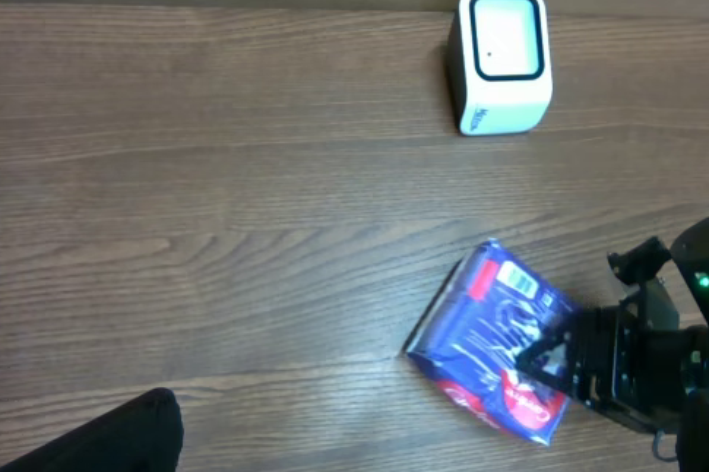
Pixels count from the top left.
how far is the purple packet at pixel x=496, y=307 in front of gripper along the direction its pointing
Report lengths in inches. Answer in JSON. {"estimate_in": 10.0}
Fingertips to the white barcode scanner at pixel x=499, y=37: how far, in inches? Answer in JSON. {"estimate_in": 17.0}
side-to-side offset of the purple packet at pixel x=496, y=307 from fingertips
Report lengths in inches. Answer in JSON. Use signs: + is right. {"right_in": 2.4}
